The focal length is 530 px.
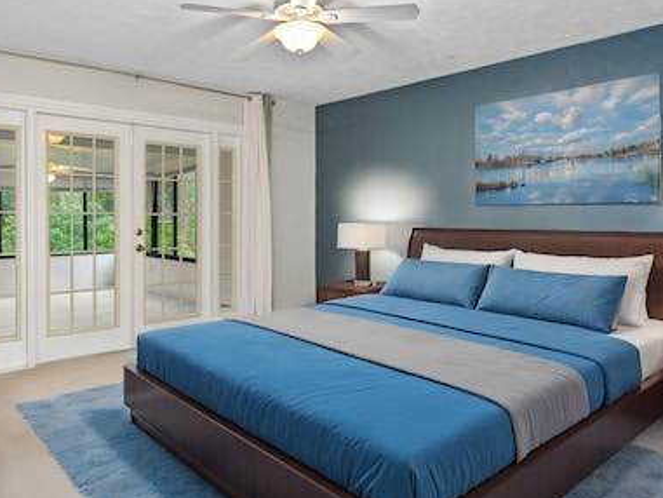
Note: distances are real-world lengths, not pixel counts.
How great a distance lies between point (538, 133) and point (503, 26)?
39.5 inches

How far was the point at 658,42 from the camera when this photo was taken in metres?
3.67

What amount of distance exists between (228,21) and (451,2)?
4.57ft

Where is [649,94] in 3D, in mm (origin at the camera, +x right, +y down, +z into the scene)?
(2118, -1042, 3720)

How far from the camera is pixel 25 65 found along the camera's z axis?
12.7 ft

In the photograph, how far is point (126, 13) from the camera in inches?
123

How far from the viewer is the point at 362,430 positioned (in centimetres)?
182

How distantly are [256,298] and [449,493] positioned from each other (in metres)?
3.85

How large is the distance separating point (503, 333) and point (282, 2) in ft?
7.30

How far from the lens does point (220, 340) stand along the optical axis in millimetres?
2864

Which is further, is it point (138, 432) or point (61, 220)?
point (61, 220)

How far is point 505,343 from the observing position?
2.94 m

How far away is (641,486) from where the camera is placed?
255 centimetres

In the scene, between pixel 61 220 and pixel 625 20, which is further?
pixel 61 220

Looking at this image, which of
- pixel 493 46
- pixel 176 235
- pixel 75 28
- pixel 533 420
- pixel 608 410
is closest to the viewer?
pixel 533 420

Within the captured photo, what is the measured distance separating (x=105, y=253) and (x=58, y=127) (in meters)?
1.12

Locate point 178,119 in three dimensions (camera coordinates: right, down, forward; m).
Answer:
(-1.44, -1.22, 4.82)

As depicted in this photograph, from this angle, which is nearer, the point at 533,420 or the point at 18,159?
the point at 533,420

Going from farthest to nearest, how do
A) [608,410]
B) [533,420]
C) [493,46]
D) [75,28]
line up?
[493,46], [75,28], [608,410], [533,420]

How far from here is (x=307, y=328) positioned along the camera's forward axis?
3.15 m

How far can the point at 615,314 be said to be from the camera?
3.27 m

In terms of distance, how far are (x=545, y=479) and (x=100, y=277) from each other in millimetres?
3718

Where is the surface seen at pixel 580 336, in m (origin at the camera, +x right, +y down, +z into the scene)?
(1.33, 0.47, 3.03)
